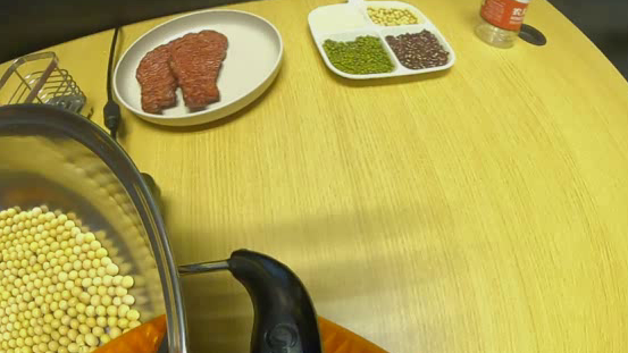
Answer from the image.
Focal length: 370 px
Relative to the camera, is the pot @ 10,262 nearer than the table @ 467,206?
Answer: Yes.
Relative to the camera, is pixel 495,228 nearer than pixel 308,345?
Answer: No.
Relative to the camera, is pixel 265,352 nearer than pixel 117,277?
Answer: Yes.
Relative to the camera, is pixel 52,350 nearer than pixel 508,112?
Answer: Yes.
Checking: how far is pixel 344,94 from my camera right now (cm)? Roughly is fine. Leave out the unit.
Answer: 38
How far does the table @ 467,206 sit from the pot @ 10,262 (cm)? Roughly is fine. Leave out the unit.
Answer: 35
